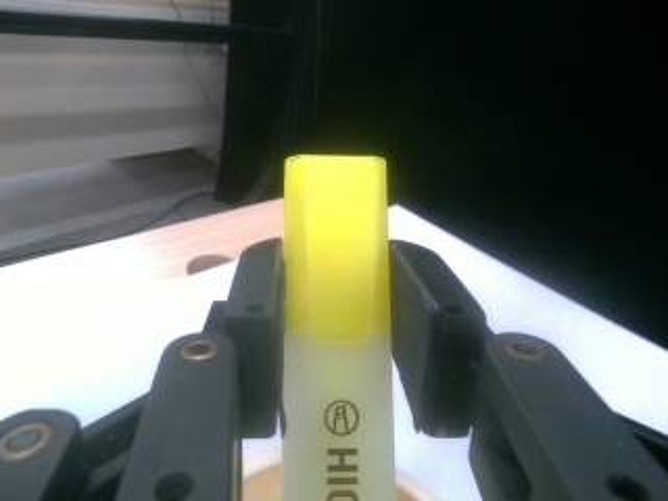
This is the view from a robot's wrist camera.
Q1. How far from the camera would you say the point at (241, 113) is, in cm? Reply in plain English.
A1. That's 144cm.

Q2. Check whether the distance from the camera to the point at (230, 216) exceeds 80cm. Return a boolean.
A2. false

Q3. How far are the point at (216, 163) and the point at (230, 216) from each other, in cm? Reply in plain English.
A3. Around 177cm, point to point.

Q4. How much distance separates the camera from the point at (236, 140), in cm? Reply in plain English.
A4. Its depth is about 150cm.

